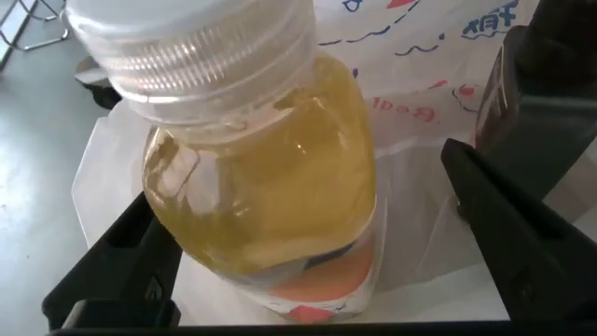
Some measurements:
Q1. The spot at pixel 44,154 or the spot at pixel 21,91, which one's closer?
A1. The spot at pixel 44,154

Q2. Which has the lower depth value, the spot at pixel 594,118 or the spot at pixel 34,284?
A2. The spot at pixel 594,118

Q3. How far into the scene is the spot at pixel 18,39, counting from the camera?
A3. Approximately 7.5 ft

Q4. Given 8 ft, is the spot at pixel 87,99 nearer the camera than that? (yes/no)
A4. Yes

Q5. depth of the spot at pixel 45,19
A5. Approximately 8.0 ft

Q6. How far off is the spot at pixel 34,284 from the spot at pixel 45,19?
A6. Approximately 7.8 ft

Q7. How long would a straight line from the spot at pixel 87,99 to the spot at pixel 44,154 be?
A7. Approximately 1.3 ft

